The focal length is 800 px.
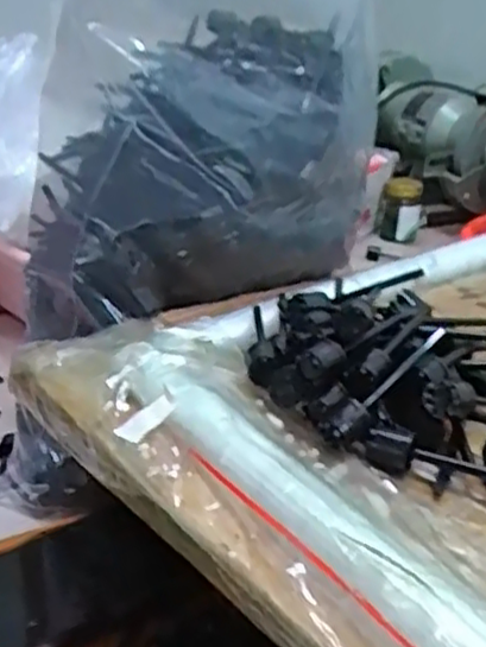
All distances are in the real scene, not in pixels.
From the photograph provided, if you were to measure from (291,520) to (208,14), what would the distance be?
37.1cm

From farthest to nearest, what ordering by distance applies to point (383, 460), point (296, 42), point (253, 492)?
point (296, 42), point (383, 460), point (253, 492)

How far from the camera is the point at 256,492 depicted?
269 millimetres

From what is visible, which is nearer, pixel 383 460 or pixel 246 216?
pixel 383 460

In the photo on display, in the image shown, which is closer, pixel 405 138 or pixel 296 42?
pixel 296 42

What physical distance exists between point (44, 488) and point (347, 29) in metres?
0.340

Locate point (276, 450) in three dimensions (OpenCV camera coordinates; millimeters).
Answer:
(12, 45, 284)

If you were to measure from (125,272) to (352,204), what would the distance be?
0.471 feet

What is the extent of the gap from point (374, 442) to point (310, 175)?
0.190 m

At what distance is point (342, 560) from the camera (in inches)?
9.24

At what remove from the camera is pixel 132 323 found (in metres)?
0.397

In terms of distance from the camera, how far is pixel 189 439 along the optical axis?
0.980 ft

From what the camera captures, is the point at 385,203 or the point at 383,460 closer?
the point at 383,460

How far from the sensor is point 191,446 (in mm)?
296

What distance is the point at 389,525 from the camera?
0.256 metres

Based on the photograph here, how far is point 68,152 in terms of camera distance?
480mm

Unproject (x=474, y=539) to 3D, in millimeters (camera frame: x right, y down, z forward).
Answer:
(78, 73, 267)

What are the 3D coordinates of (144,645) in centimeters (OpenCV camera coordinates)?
(-4.8, 15.7, 37.7)

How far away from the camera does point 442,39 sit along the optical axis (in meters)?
1.489

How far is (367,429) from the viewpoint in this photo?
0.300m

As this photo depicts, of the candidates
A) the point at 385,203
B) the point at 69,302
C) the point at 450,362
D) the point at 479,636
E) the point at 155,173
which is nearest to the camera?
the point at 479,636

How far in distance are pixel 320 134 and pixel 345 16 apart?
0.120 meters
